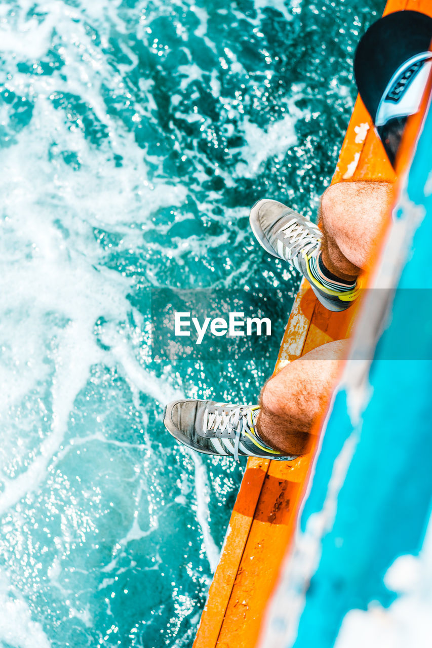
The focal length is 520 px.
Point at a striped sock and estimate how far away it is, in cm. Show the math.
Position in the image: (328, 276)
Opposite edges: (309, 261), (348, 290)
Size in pixels = √((348 - 309)² + (290 - 261)²) = 49 px
Actual size ≈ 9.8 cm
Depth = focal length × actual size / size in pixels = 520 × 9.8 / 49 = 104.0 cm
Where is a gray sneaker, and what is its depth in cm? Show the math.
Position in the image: (218, 429)
Opposite edges: (164, 412), (295, 457)
Size in pixels = √((295 - 164)² + (457 - 412)²) = 139 px
Actual size ≈ 29.4 cm
Depth = focal length × actual size / size in pixels = 520 × 29.4 / 139 = 110.0 cm
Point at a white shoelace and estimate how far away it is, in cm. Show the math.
Position in the image: (228, 421)
Opposite edges: (205, 411), (249, 432)
Size in pixels = √((249 - 205)² + (432 - 411)²) = 49 px
Actual size ≈ 10.2 cm
Depth = focal length × actual size / size in pixels = 520 × 10.2 / 49 = 108.2 cm
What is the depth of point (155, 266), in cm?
136.3
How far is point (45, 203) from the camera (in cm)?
139.8
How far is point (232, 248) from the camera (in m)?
1.37
